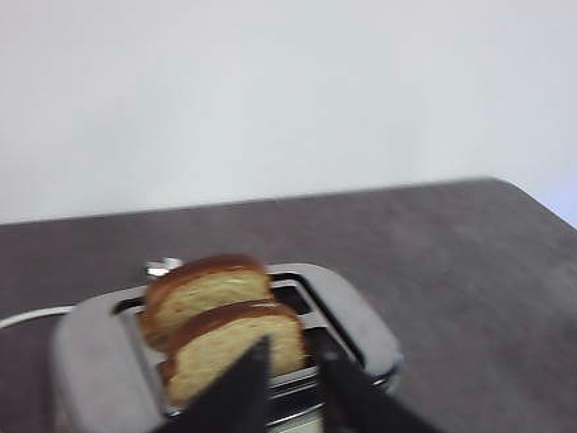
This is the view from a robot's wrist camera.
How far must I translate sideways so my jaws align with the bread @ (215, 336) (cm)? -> left: 4.9
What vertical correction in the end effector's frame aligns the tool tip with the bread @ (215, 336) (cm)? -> down: 11.5
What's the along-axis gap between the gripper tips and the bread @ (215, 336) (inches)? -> 8.2
